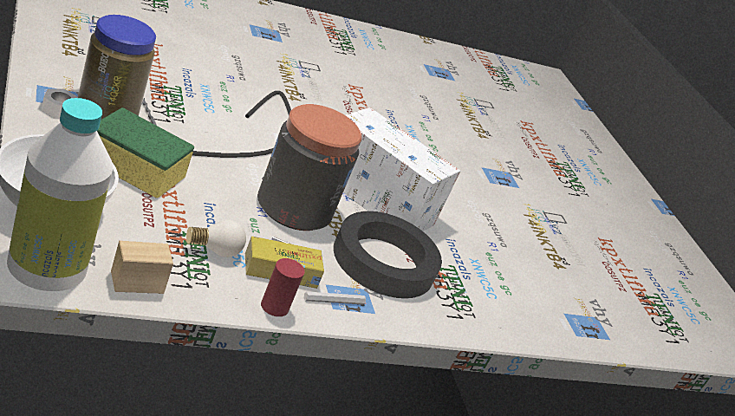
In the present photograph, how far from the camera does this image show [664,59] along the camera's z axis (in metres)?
1.438

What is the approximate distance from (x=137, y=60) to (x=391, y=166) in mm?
289

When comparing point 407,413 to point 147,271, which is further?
point 407,413

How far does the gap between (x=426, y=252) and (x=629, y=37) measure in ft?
2.264

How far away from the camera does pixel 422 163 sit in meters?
1.034

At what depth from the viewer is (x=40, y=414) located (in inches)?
56.70

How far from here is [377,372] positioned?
5.867 ft

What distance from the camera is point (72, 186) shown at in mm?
735

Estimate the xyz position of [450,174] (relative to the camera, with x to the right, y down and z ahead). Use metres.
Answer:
(0.090, -0.036, 1.035)

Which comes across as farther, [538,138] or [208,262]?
[538,138]

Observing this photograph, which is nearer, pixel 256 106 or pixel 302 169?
pixel 302 169

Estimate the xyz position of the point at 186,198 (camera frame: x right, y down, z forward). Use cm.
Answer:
(-18.4, -1.0, 96.6)

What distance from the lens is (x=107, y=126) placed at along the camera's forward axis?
94.4 cm

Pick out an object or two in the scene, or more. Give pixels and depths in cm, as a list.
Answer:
- block [141, 267]: 81.0 cm
- bulb [219, 237]: 88.8 cm
- jar [309, 167]: 94.1 cm

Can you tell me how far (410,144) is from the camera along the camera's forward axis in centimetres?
106.0

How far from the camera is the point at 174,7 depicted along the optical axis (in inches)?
51.94

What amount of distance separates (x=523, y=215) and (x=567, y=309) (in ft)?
0.576

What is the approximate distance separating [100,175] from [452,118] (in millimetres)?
690
